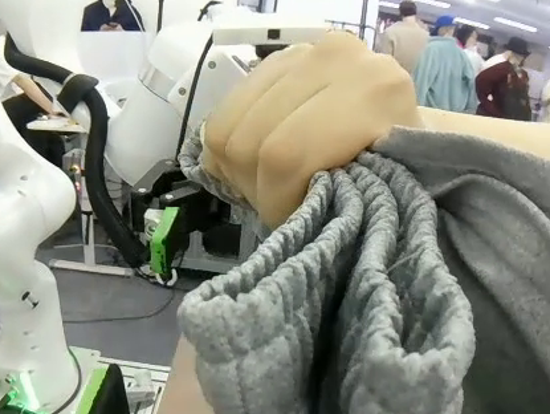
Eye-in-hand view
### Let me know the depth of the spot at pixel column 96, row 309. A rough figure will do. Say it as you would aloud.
Two hundred twenty-four centimetres.

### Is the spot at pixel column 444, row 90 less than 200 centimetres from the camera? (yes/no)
No.

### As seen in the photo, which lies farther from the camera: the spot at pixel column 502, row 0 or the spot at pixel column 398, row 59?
The spot at pixel column 502, row 0.

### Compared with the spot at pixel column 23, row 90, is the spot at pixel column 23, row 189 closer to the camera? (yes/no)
Yes.

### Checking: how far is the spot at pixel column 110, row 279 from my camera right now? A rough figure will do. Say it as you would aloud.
Two hundred fifty-three centimetres.

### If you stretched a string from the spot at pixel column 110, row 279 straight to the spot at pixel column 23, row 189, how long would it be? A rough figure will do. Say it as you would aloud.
Two hundred one centimetres.

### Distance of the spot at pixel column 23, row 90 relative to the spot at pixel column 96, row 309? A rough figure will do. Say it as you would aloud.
One hundred twenty-five centimetres.

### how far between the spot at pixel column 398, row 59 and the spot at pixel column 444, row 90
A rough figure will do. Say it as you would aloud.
Fifty-three centimetres.

